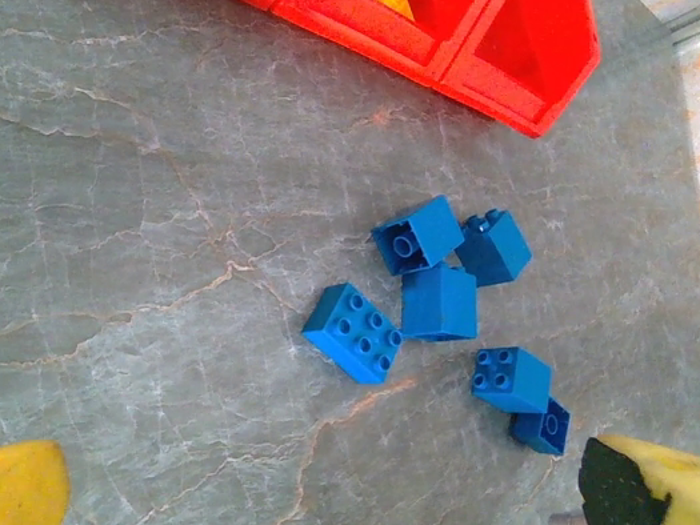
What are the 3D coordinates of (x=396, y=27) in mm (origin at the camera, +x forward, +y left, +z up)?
(303, -26, 134)

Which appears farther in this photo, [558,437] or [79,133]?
[558,437]

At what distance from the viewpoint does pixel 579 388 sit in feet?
1.44

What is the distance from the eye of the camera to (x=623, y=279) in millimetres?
529

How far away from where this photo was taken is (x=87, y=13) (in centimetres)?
22.9

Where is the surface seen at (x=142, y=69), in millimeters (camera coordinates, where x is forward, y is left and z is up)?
(242, 98, 91)

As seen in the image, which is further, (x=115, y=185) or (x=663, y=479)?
(x=115, y=185)

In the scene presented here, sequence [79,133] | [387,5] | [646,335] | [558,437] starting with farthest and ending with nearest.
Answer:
[646,335]
[558,437]
[387,5]
[79,133]

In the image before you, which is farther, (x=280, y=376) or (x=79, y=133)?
(x=280, y=376)

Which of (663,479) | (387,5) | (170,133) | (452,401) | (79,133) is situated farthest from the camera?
(452,401)

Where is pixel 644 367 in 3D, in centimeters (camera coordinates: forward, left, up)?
(52.4, -28.5, -10.2)

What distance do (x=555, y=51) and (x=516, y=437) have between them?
0.28 m

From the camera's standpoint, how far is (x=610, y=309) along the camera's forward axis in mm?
499

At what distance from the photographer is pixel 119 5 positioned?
24.0 centimetres

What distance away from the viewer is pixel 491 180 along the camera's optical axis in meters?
0.41

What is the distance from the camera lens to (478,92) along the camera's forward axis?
357 millimetres

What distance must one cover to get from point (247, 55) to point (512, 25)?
254 millimetres

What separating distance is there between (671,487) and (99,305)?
0.20m

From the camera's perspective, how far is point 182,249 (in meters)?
0.24

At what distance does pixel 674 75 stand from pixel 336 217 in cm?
67.6

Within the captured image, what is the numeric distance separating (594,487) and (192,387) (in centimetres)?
17.9

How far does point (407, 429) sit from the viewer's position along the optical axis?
1.011 feet

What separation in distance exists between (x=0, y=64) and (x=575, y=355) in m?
0.43
